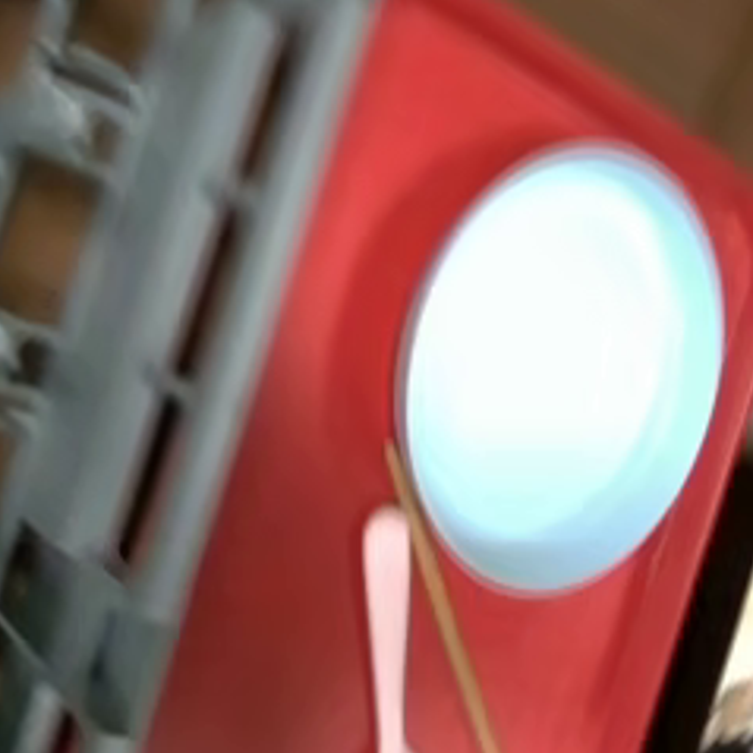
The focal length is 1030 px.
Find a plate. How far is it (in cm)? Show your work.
Pixel: (565, 332)
Endpoints: (516, 591), (605, 146)
Span in pixels = sqrt((605 - 516)^2 + (591 - 146)^2) = 454 px
Actual span: about 18.9 cm
Depth = focal length * actual span / span in pixels = 1030 * 18.9 / 454 = 42.9 cm
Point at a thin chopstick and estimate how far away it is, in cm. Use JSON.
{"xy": [395, 461], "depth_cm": 40.1}
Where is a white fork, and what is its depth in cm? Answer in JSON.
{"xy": [389, 546], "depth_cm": 40.1}
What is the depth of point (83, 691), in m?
0.257
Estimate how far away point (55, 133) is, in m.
0.304
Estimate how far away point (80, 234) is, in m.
0.322
